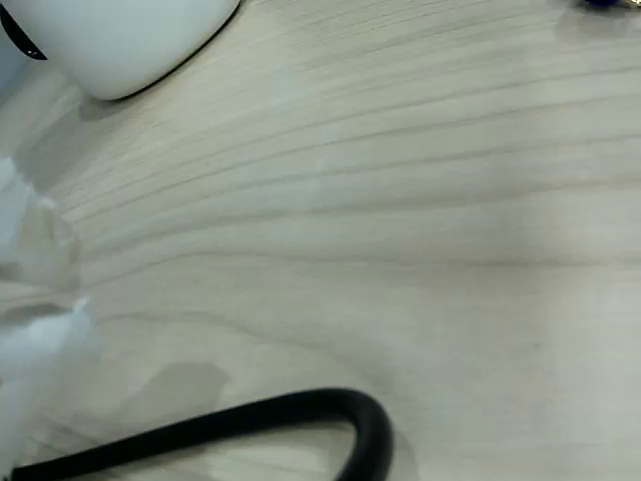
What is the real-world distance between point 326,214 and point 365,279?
1.8 cm

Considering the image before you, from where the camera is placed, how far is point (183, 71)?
0.19 metres

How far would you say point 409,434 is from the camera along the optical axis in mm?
70

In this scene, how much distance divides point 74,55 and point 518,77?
152mm

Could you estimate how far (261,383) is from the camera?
0.09 meters

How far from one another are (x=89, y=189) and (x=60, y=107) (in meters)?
0.13

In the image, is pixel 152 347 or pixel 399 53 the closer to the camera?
pixel 152 347

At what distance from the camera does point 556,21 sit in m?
0.11

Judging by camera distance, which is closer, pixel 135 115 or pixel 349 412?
pixel 349 412

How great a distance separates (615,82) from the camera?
0.09 m

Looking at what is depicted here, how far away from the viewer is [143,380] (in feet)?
0.33

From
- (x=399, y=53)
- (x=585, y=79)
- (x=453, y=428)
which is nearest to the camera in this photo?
(x=453, y=428)

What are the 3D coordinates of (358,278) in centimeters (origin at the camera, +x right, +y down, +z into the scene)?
(0.2, 0.4, 9.1)

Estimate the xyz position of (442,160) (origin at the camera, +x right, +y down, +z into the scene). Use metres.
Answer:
(0.016, -0.016, 0.098)

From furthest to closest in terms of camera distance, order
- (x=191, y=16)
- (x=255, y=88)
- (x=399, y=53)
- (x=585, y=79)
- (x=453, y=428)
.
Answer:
(x=191, y=16) > (x=255, y=88) > (x=399, y=53) > (x=585, y=79) > (x=453, y=428)

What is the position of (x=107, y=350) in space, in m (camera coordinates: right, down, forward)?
(-0.049, 0.020, 0.112)

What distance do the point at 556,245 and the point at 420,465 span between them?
34 mm

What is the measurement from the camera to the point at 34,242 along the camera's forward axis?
168 mm

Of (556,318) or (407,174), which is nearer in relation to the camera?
(556,318)

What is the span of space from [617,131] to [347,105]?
59mm

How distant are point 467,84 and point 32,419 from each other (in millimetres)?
117

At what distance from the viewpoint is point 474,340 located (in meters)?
0.07

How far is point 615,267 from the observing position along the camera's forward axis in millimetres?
70
